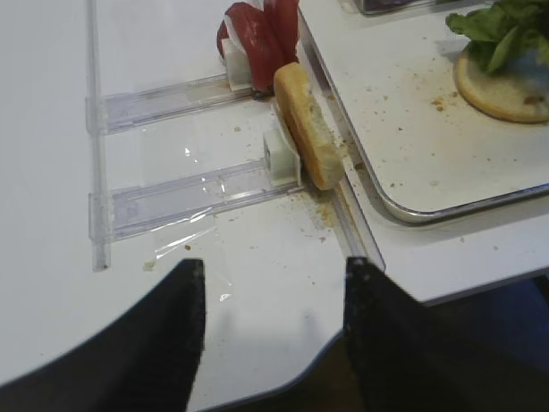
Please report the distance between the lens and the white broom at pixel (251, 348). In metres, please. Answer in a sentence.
I don't see any white broom in this image.

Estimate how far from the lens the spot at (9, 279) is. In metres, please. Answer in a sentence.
Its depth is about 0.338 metres.

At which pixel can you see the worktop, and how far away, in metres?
(38, 217), 0.365 metres

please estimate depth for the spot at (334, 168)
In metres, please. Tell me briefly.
Somewhere near 0.312 metres.

